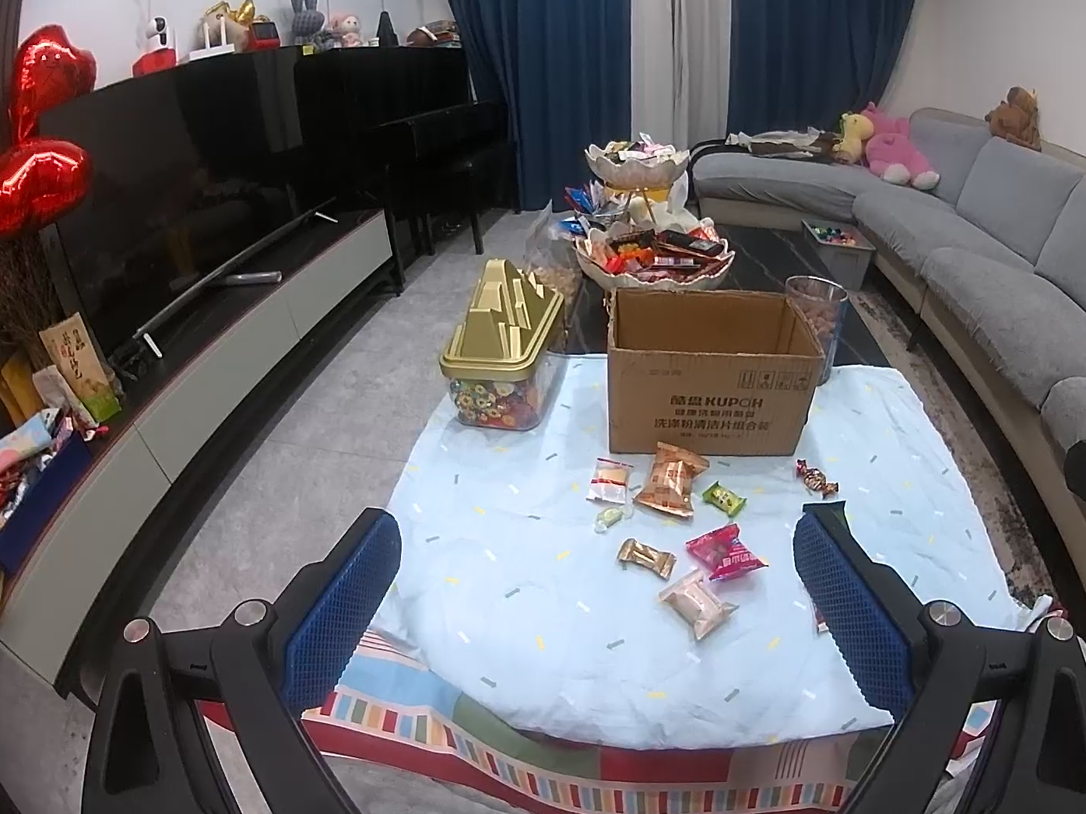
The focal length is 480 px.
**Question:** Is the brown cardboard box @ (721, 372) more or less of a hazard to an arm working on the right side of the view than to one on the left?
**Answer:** More

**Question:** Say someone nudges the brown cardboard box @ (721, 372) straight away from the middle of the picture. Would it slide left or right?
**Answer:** Right

